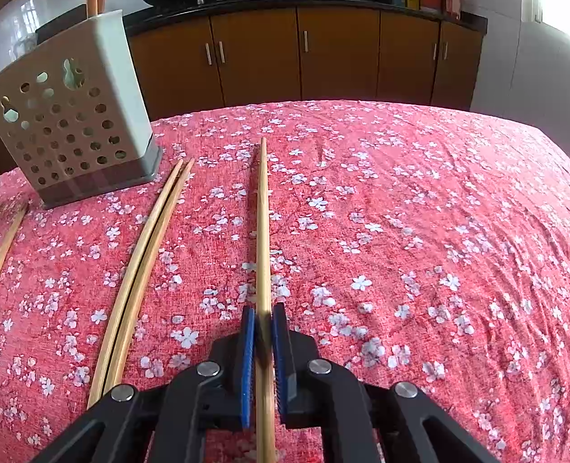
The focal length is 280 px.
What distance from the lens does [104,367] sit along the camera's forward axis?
0.105 meters

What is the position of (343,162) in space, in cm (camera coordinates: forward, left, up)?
(22.1, -4.8, 5.7)

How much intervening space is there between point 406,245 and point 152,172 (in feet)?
0.662

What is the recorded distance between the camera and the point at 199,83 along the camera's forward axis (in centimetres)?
113.1

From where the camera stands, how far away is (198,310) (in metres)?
0.133

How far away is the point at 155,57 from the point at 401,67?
1225mm

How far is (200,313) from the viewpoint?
0.433 ft

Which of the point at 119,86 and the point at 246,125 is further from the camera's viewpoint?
the point at 246,125

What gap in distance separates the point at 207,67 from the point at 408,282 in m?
1.289

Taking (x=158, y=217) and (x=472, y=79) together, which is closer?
(x=158, y=217)

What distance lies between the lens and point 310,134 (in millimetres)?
253

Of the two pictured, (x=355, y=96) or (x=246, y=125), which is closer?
(x=246, y=125)

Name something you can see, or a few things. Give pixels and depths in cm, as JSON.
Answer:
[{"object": "holder", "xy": [69, 119], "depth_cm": 15.0}]

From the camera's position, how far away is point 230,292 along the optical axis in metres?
0.141

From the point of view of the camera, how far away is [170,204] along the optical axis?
0.183 meters

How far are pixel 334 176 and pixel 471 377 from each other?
164 mm

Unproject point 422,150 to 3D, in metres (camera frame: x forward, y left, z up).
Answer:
(0.238, -0.133, 0.078)

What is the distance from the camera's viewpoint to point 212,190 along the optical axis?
0.199 metres
